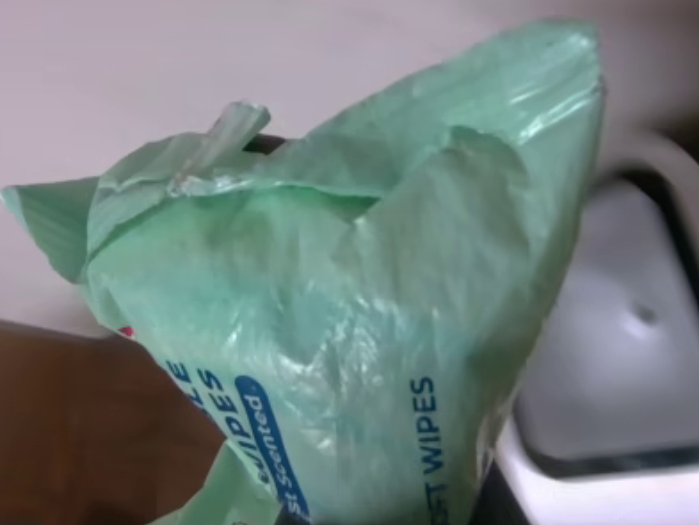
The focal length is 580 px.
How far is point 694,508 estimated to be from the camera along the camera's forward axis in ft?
0.462

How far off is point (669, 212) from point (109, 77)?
206 millimetres

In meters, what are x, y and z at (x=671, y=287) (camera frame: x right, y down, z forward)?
(0.084, 0.006, 0.145)

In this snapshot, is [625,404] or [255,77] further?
[255,77]

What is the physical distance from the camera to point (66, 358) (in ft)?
2.744

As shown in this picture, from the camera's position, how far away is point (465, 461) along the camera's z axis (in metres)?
0.063

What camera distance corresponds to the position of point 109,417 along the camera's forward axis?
691mm

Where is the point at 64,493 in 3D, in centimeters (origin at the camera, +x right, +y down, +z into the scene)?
(-35.6, 29.0, 73.1)

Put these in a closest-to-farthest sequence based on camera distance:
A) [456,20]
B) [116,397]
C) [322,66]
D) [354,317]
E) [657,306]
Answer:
[354,317] < [657,306] < [456,20] < [322,66] < [116,397]

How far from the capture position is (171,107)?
0.243 m

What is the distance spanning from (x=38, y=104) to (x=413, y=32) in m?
0.174

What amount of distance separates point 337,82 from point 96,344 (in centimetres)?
72.5

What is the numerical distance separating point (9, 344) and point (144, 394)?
0.297 m

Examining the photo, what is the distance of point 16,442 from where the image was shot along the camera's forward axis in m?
0.762

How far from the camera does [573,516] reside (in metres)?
0.164

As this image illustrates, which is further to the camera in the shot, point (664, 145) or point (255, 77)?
point (255, 77)

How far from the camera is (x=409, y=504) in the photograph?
63 mm

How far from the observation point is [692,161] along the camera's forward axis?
6.41 inches

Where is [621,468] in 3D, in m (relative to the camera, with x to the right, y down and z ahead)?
(0.076, 0.058, 0.156)

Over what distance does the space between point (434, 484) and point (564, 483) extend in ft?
0.406

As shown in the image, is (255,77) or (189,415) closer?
(255,77)

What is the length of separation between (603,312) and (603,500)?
5.3 cm

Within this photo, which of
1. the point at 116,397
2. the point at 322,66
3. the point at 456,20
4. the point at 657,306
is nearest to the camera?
the point at 657,306
